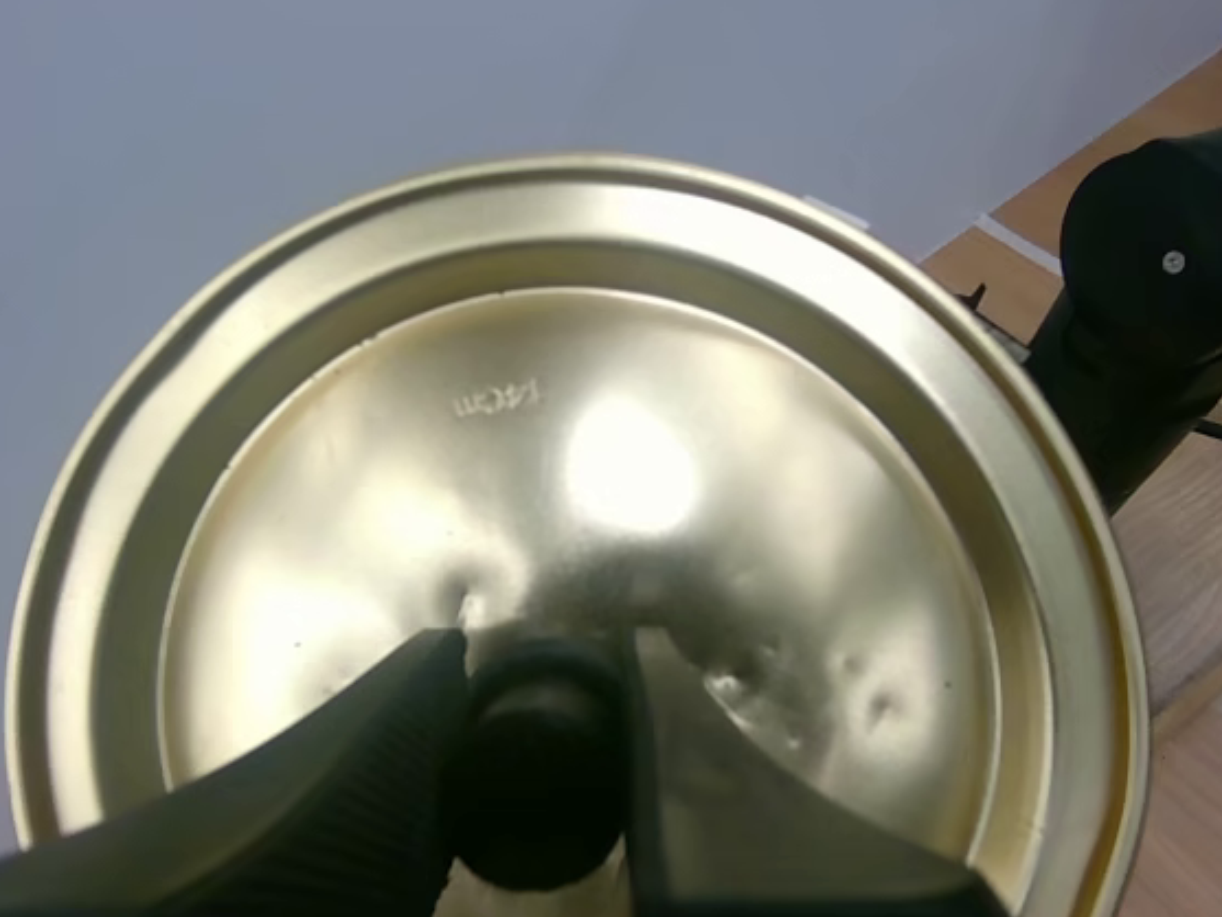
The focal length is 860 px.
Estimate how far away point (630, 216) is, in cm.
12.7
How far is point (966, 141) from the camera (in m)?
0.546
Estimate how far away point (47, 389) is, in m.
0.328
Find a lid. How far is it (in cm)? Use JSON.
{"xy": [619, 431], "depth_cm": 13.5}
